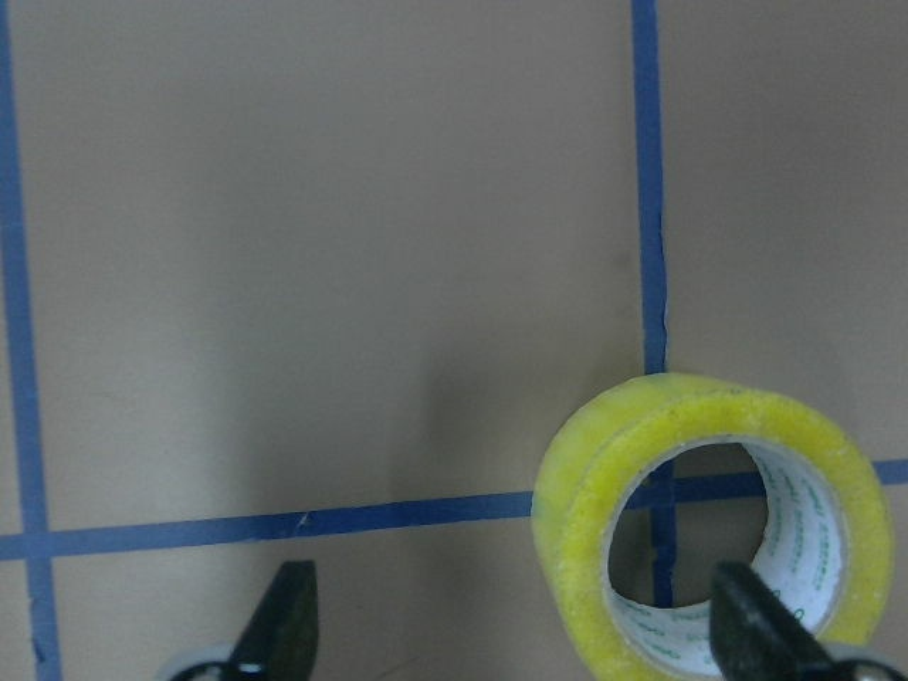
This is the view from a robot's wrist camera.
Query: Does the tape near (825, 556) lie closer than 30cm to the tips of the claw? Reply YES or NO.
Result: YES
